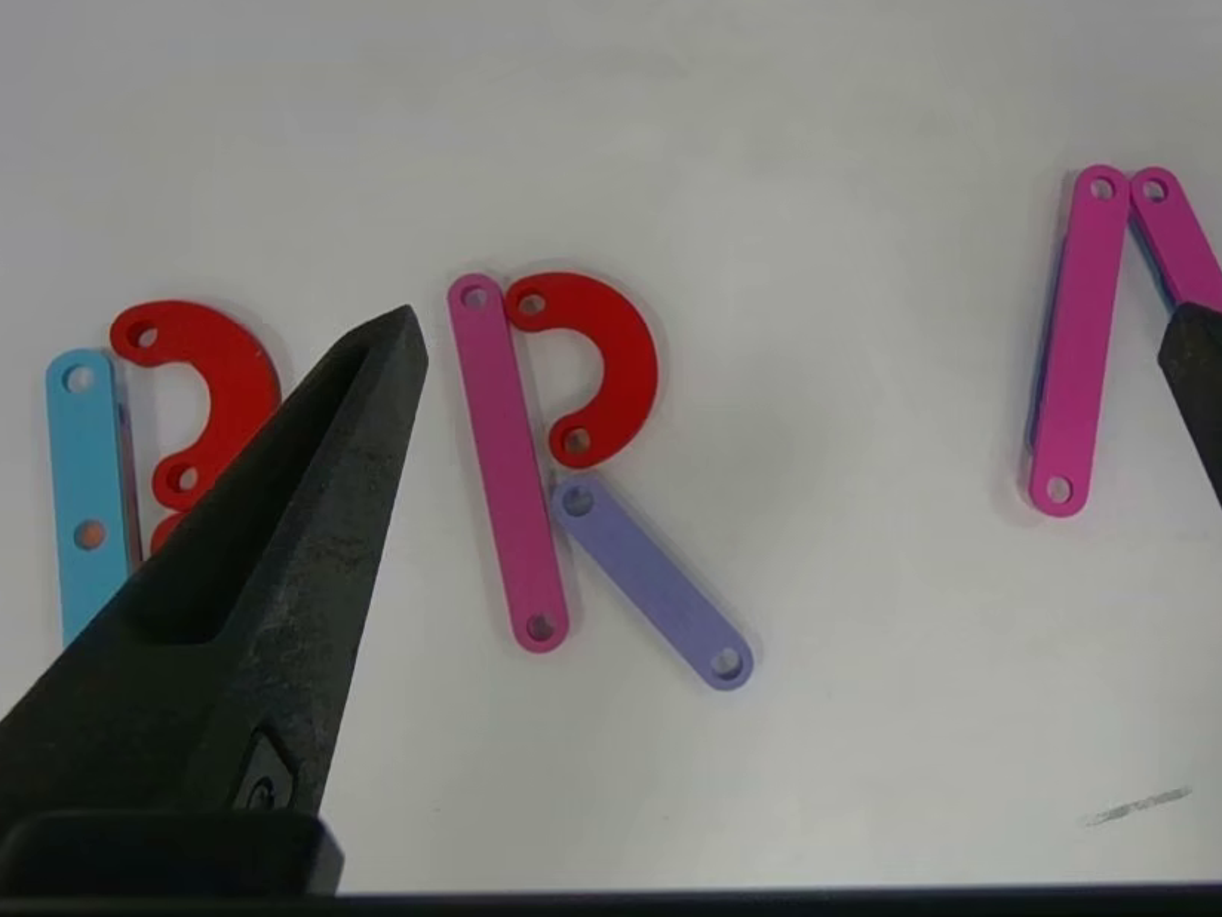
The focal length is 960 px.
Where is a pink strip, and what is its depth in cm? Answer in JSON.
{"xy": [476, 298], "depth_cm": 33.6}
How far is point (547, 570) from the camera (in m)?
0.311
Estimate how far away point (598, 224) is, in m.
0.350
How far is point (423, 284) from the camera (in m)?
0.338
